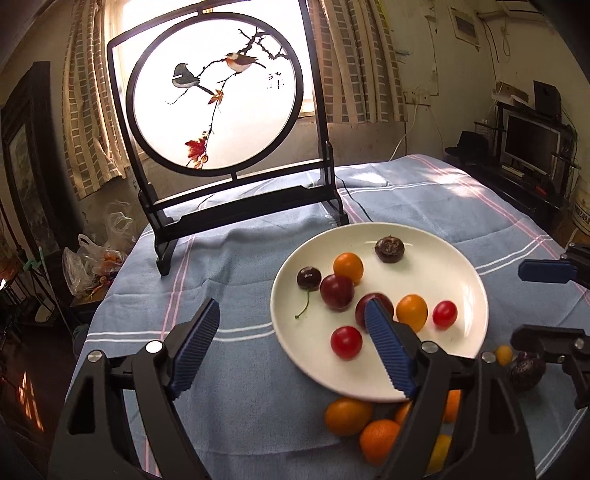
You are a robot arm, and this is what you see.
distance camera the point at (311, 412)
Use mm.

162 mm

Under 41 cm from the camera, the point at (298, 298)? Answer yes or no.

Yes

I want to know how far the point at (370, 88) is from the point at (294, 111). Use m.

0.68 m

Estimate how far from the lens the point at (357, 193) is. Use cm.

50 cm

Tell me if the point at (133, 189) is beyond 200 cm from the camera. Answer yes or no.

No

